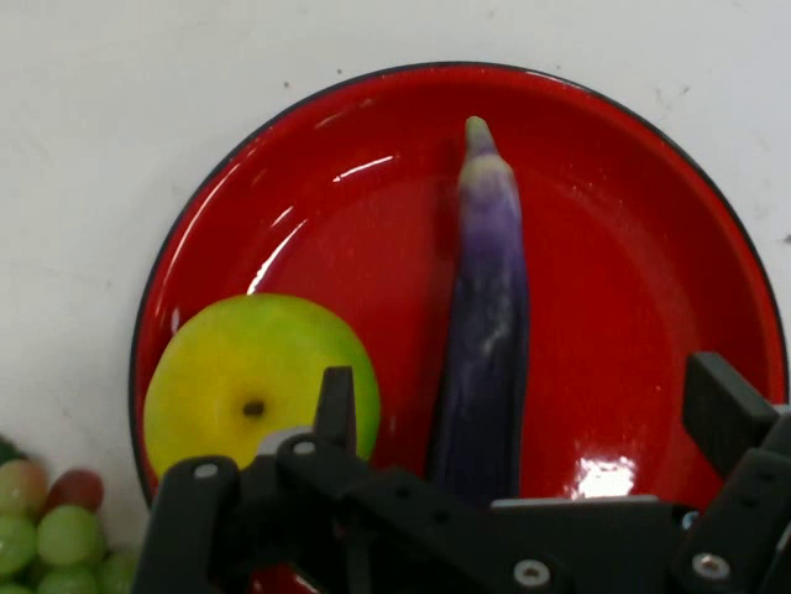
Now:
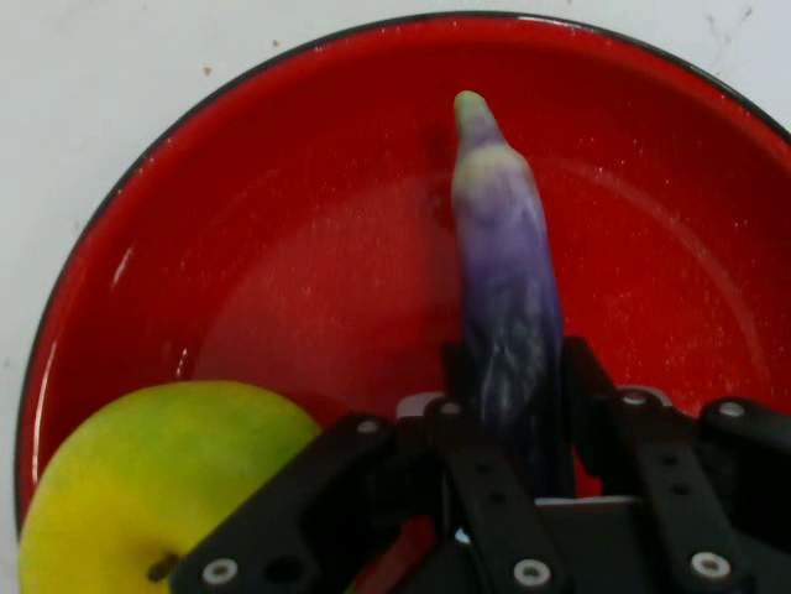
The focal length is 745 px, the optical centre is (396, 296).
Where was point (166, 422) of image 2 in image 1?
[262, 314]
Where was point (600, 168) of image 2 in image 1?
[573, 187]
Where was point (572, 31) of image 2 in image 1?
[563, 86]
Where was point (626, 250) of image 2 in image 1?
[582, 246]
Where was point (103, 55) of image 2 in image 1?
[212, 65]
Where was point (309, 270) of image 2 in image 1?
[353, 237]
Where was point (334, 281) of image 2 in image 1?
[370, 247]
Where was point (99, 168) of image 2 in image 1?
[201, 148]
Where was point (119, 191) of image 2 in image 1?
[233, 161]
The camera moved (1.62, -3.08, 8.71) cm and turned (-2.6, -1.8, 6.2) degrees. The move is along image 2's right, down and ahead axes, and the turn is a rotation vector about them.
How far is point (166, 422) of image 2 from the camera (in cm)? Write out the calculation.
Same point in image 1: (262, 314)
Lens distortion: small
Corrected for the turn = (262, 314) rotated by (2.6, 1.8, -6.2) degrees = (287, 293)
Shift in y = 293 - 422 = -129 px
Pixels from centre = 293 - 296 = -3 px
Depth = (focal length * move down - pixels from centre * move ahead) / shift = (745 * (-3.08) - (-3) * 8.71) / (-129) = (-2294.6 - (-26.13)) / (-129) = -2268.47 / (-129) = 17.6 cm
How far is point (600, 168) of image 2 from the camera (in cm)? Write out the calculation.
Same point in image 1: (573, 187)
Lens distortion: small
Corrected for the turn = (573, 187) rotated by (2.6, 1.8, -6.2) degrees = (585, 131)
Shift in y = 131 - 168 = -37 px
Pixels from centre = 131 - 296 = -165 px
Depth = (focal length * move down - pixels from centre * move ahead) / shift = (745 * (-3.08) - (-165) * 8.71) / (-37) = (-2294.6 - (-1437.15)) / (-37) = -857.45 / (-37) = 23.2 cm
